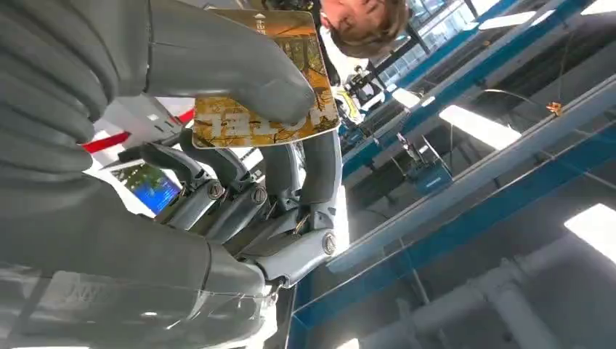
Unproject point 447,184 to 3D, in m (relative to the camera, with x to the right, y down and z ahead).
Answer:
(0.997, 0.054, 2.242)

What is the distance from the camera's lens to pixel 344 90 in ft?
7.074

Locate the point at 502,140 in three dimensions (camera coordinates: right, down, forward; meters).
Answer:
(1.525, -0.284, 2.455)

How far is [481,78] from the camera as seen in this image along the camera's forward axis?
3833 mm

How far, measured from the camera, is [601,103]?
2024 millimetres

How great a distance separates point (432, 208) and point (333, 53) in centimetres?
140.1

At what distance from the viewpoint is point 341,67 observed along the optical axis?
210.9 centimetres

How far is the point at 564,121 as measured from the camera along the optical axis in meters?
2.117

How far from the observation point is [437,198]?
95.70 inches

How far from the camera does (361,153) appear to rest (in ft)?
14.719

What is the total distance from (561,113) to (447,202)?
3.170ft

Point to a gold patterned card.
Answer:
(270,126)

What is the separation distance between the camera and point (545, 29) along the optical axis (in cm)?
349.2
